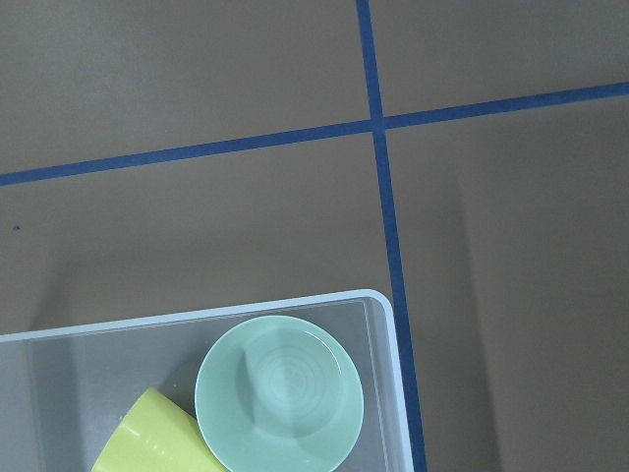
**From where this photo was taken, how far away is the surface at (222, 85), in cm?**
~37.7 centimeters

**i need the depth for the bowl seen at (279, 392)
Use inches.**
~13.9 inches

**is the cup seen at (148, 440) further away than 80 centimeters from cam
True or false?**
false

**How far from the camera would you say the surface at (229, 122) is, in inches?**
~14.8 inches

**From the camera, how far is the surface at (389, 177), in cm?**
~36.0 centimeters

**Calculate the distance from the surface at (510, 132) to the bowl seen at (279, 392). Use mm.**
~268 millimeters

